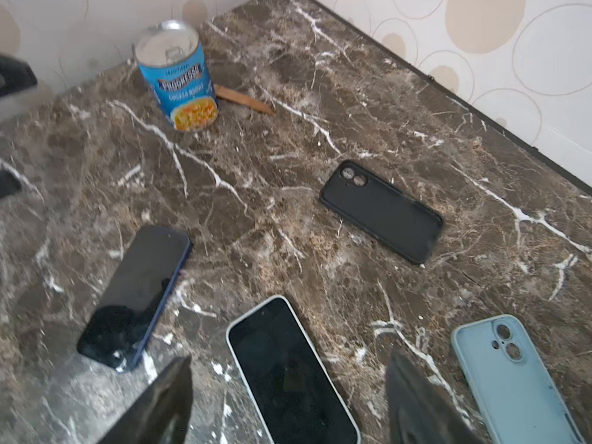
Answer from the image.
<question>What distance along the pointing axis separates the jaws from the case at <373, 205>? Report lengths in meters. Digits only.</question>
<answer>0.274</answer>
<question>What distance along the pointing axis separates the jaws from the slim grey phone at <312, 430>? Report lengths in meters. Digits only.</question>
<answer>0.092</answer>
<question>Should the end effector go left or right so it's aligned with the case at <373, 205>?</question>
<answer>right</answer>
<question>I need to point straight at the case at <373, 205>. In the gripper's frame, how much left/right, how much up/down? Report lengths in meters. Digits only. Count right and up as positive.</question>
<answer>0.114, -0.084</answer>
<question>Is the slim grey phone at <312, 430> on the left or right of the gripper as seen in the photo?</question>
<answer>right</answer>
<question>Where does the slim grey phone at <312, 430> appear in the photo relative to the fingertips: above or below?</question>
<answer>below</answer>
